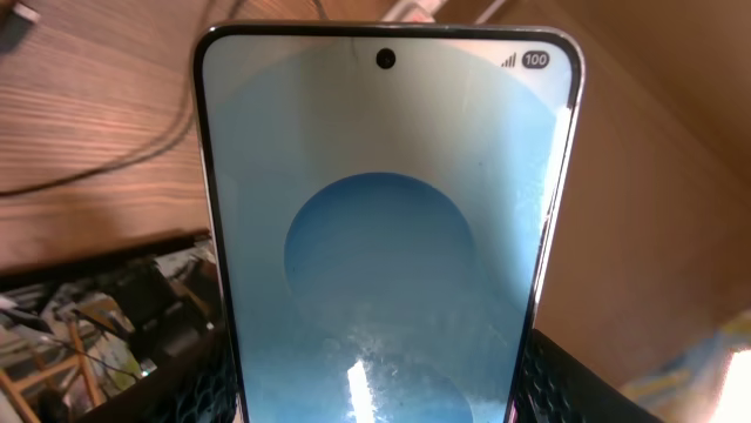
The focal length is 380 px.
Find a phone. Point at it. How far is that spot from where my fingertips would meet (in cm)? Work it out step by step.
Where the fingertips would meet: pixel (372, 347), depth ≈ 9.5 cm
Phone: pixel (387, 129), depth ≈ 7.3 cm
Forward = object depth − fingertip depth = 7.3 − 9.5 = -2.2 cm
Right of the fingertips ≈ 0.3 cm
Down from the fingertips ≈ -5.0 cm
Total distance = √(forward² + right² + down²) = √((-2.2)² + 0.3² + (-5.0)²) = 5.5 cm
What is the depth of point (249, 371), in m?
0.092
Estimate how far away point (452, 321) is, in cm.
8.7
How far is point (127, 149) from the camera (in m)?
0.345
